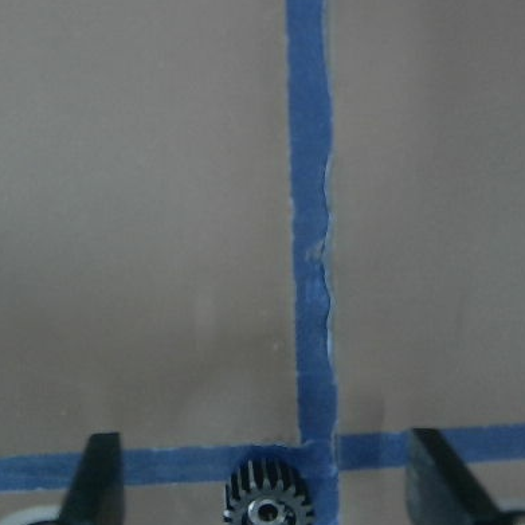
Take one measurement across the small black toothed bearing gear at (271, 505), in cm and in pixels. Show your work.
Physical size ≈ 2.0 cm
Edge pixels: (226, 505), (310, 505)
Apparent size = 310 - 226 = 84 px
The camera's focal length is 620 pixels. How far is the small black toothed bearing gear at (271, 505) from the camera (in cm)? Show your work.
Distance from the camera = focal length × physical size / apparent size = 620 × 2.0 / 84 = 14.8 cm
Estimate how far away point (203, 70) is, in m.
0.140
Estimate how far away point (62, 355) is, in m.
0.152
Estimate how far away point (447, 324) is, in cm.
15.1
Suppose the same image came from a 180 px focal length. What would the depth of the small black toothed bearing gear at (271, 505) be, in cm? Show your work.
Distance from the camera = focal length × physical size / apparent size = 180 × 2.0 / 84 = 4.3 cm
